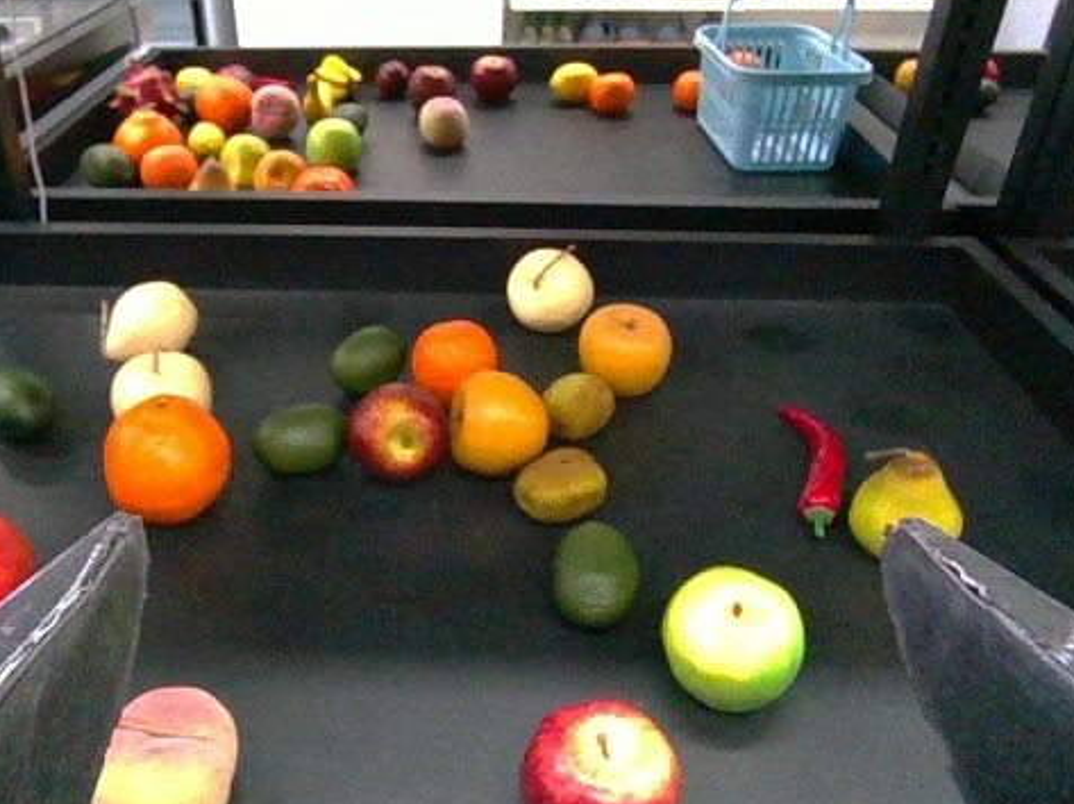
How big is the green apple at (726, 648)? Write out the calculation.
Physical span: about 8.6 cm
Opposite edges: (701, 699), (762, 578)
Span in the image = sqrt((762 - 701)^2 + (699 - 578)^2) = 136 px
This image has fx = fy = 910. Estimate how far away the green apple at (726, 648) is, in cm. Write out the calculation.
Depth = focal length * physical span / span in the image = 910 * 8.6 / 136 = 57.5 cm
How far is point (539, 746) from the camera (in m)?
0.492
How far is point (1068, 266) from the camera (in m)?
1.016
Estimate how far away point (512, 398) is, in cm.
75.3
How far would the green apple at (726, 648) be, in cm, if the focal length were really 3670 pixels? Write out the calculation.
Depth = focal length * physical span / span in the image = 3670 * 8.6 / 136 = 232.1 cm
